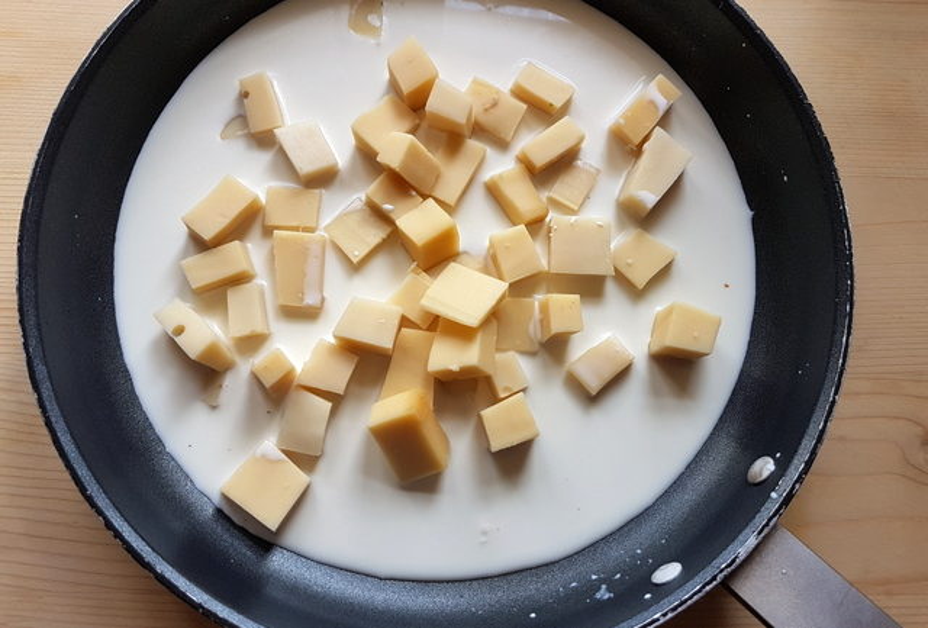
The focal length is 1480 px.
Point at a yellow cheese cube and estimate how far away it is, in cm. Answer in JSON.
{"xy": [409, 435], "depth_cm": 44.4}
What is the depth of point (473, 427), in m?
0.464
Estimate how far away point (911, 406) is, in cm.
48.0
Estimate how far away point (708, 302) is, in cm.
47.7
